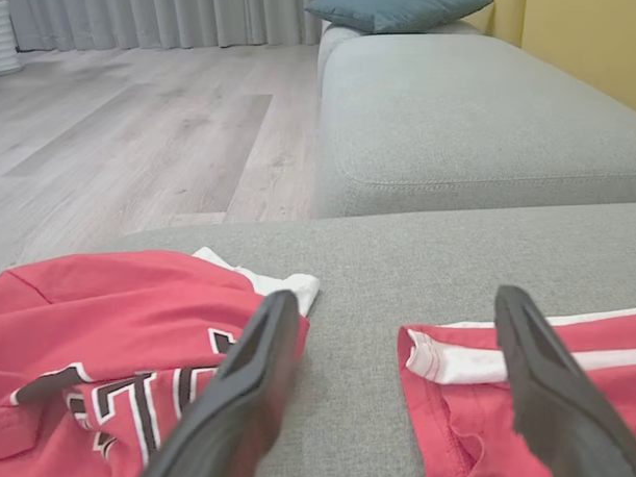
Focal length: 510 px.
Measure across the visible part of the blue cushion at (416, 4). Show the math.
Actual size ≈ 61.9 cm
Endpoints: (309, 4), (488, 4)
Size in the image = 488 - 309 = 179 px
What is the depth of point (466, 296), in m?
0.35
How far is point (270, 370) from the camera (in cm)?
8.4
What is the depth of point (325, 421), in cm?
26.3
